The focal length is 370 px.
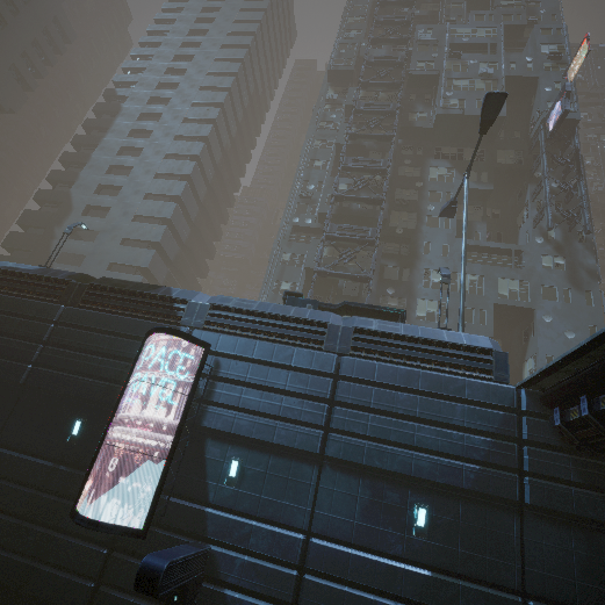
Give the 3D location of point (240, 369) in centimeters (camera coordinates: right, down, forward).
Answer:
(-234, 254, 1362)

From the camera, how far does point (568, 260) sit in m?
31.8

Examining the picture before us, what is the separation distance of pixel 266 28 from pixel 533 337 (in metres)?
55.3

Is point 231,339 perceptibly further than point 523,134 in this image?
No

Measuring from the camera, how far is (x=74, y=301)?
1594 cm

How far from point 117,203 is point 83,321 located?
27595 millimetres

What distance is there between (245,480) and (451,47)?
48533 millimetres

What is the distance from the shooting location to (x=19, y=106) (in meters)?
51.1

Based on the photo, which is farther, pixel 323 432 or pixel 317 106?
pixel 317 106

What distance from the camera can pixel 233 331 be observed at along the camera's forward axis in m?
14.8

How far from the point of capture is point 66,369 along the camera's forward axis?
46.0 ft

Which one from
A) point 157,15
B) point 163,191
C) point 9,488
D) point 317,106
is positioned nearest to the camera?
point 9,488

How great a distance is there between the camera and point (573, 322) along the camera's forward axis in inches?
1150

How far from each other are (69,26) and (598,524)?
81630 mm

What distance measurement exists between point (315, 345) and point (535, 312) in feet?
76.0

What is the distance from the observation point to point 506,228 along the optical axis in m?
39.4

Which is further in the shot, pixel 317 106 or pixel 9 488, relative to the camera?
pixel 317 106

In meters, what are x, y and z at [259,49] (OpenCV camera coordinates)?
(-6.38, -35.91, 54.66)

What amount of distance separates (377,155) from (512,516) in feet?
109

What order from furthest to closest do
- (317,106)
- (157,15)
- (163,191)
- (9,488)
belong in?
(157,15)
(317,106)
(163,191)
(9,488)

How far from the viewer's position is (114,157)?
41.8 meters

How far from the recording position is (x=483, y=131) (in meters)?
20.1

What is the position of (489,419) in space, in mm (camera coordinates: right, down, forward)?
(6026, 3852, 12375)
